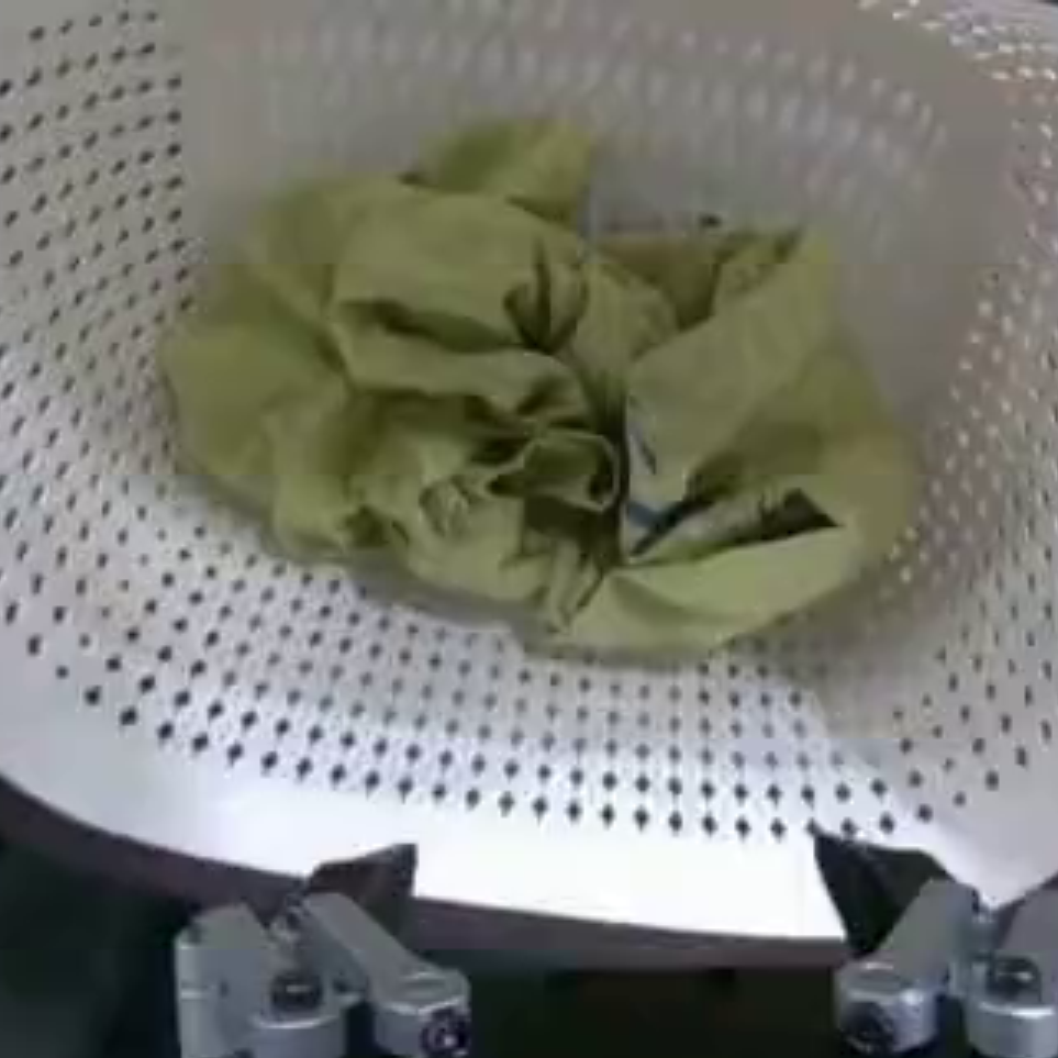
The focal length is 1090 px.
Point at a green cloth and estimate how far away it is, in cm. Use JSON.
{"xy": [545, 413], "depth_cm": 43.8}
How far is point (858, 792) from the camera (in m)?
0.438
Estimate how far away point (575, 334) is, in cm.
42.9
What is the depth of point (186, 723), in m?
0.417
